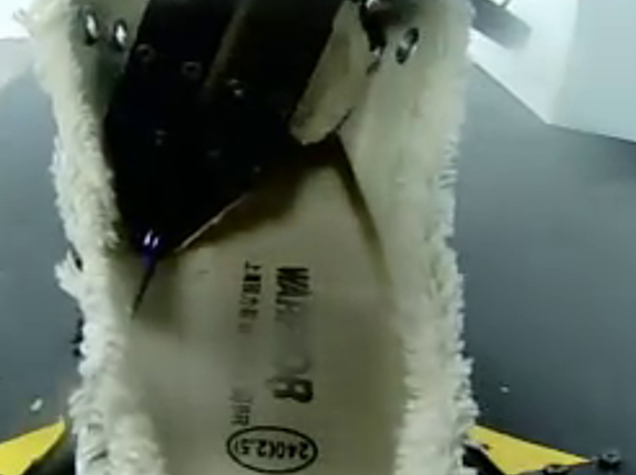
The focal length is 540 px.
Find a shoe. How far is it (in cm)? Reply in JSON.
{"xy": [275, 409], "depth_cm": 11.1}
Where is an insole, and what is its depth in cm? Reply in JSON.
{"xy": [265, 339], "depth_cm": 12.9}
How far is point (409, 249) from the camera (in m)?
0.11
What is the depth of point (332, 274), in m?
0.15
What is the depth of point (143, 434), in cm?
8.1
